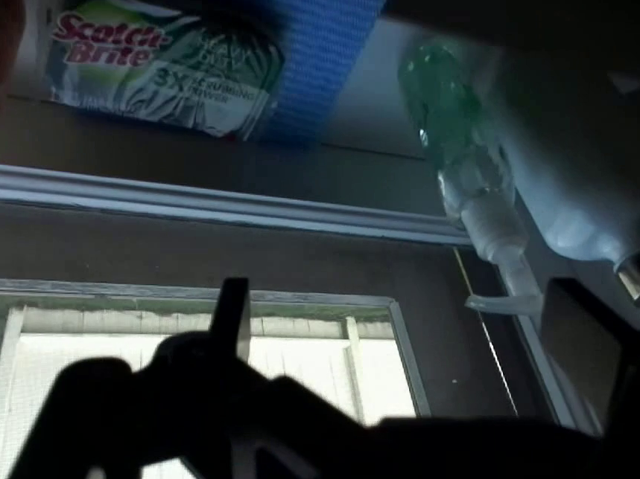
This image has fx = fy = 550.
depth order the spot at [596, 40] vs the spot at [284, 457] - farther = spot at [596, 40]
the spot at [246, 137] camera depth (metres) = 0.348
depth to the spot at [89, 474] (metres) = 0.081
